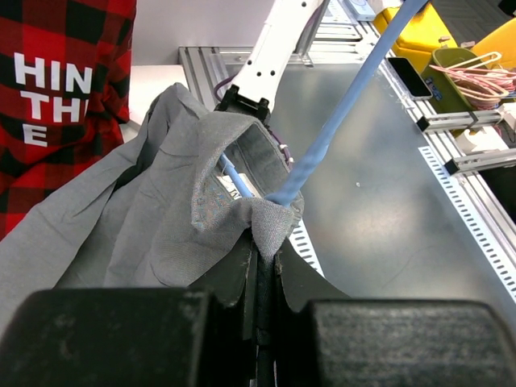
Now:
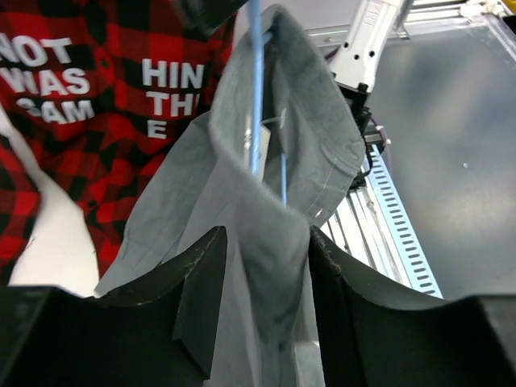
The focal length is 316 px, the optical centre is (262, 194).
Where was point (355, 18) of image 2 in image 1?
[257, 41]
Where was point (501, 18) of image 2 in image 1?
[387, 58]
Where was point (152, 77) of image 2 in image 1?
[28, 75]
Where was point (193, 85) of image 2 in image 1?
[81, 90]
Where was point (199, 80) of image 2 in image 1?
[88, 84]
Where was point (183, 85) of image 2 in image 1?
[68, 88]
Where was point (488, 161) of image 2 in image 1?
[377, 181]
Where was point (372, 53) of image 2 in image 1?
[272, 72]
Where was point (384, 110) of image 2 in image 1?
[287, 130]
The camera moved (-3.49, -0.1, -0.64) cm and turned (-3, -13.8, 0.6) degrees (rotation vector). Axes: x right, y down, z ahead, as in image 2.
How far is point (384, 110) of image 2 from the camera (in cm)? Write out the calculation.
Match in image 1: (287, 130)
Lens distortion: small
Corrected for the turn = (287, 130) rotated by (3, 13.8, -0.6) degrees = (367, 108)
Parallax in x = 367 - 384 = -17 px
Pixels from centre = 367 - 262 = 105 px
Depth = (focal length · move right - pixels from centre · move ahead) / parallax = (316 · (-3.49) - 105 · (-0.64)) / (-17) = (-1102.84 - (-67.2)) / (-17) = -1035.64 / (-17) = 60.9 cm
